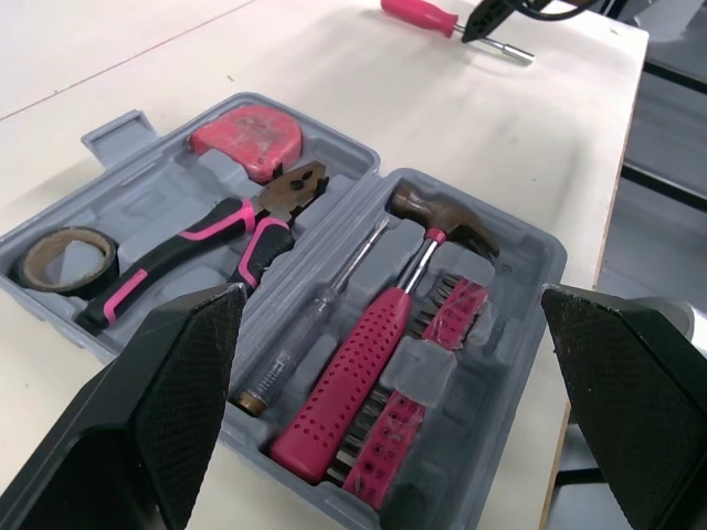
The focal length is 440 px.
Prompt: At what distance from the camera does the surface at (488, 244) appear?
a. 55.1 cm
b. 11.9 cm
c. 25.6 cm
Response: c.

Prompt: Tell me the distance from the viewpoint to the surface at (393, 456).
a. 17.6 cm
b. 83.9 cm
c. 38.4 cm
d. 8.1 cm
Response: a.

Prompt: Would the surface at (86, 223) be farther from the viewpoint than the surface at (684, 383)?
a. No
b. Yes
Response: b.

